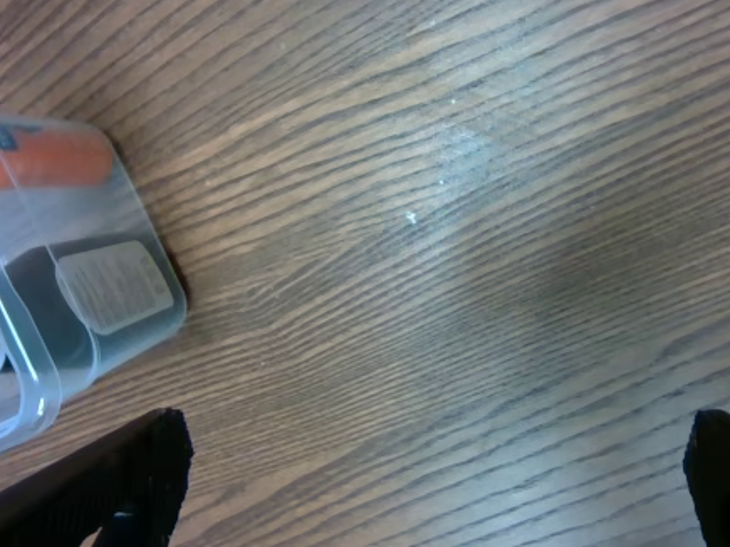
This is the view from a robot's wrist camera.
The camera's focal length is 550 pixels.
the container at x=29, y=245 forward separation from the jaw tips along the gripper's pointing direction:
10.4 cm
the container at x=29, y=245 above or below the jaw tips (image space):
above
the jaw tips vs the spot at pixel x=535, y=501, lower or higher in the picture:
higher
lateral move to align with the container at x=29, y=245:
14.6 cm left
